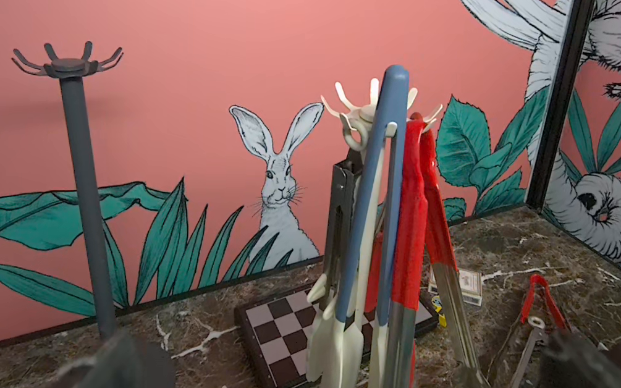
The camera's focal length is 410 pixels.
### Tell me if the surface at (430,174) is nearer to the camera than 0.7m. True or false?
true

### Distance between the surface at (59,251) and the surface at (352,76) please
It comes to 0.521m.

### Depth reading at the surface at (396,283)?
0.303m from the camera.

